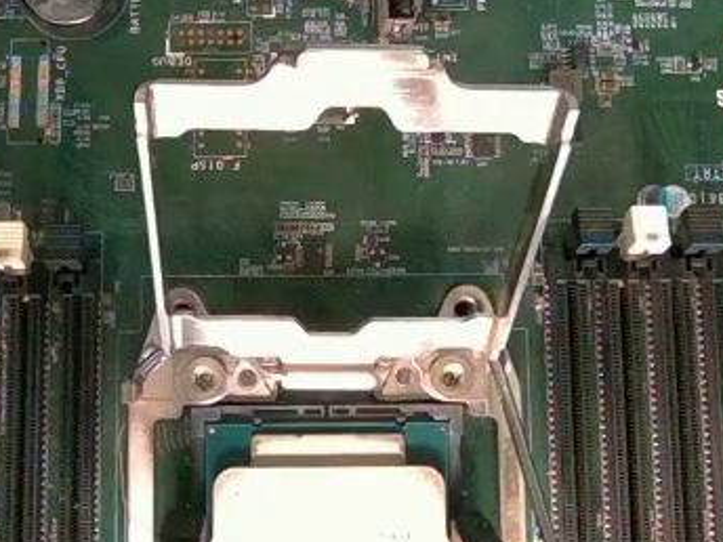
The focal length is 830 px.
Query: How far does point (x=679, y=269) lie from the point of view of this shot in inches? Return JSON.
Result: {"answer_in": 6.4}
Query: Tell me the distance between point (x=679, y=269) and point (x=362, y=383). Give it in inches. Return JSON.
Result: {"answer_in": 2.5}
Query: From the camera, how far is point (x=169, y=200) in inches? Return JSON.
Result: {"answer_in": 6.4}
